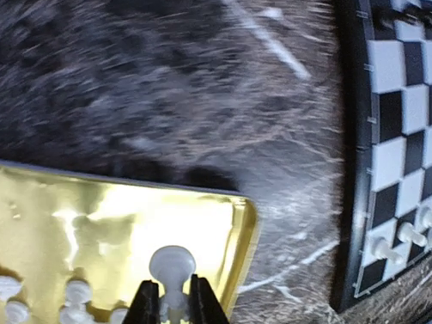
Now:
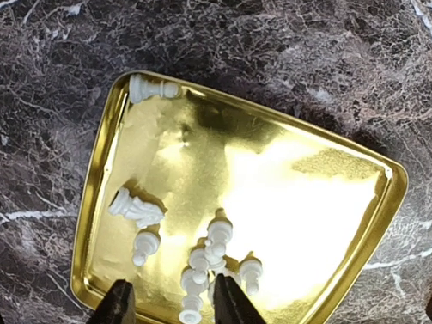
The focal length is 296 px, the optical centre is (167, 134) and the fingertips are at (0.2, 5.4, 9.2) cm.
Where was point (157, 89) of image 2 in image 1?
out of view
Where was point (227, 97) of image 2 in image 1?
[38, 170]
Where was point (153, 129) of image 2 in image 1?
out of view
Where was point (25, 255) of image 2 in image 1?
out of view
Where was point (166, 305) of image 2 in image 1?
out of view
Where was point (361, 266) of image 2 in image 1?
[232, 292]
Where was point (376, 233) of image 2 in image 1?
[238, 259]
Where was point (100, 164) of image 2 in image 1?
out of view
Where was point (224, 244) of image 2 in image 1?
[79, 305]
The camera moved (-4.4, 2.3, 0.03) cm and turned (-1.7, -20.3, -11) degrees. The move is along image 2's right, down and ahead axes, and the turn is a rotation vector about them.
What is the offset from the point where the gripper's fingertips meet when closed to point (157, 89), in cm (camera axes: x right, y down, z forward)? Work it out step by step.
Match in image 1: out of view, so can't triangulate
Estimated depth ≈ 14.9 cm
Right of the camera = (x - centre x) · depth / focal length = (157 - 167) · 14.9 / 296 = -0.5 cm
Down from the camera = (y - centre y) · depth / focal length = (89 - 134) · 14.9 / 296 = -2.3 cm
From the fingertips = (right, down, depth) - fingertips = (-0.5, -2.3, 14.9) - (0.2, 5.4, 9.2) = (-0.7, -7.7, 5.7) cm
Is that point where the fingertips would close? no
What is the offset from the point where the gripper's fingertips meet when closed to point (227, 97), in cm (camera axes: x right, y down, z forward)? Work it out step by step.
Match in image 1: (38, 170)
Lens distortion: too large to triangulate
Estimated depth ≈ 14.5 cm
Right of the camera = (x - centre x) · depth / focal length = (227 - 167) · 14.5 / 296 = 2.9 cm
Down from the camera = (y - centre y) · depth / focal length = (97 - 134) · 14.5 / 296 = -1.8 cm
From the fingertips = (right, down, depth) - fingertips = (2.9, -1.8, 14.5) - (0.2, 5.4, 9.2) = (2.7, -7.2, 5.3) cm
Is that point where the fingertips would close? no
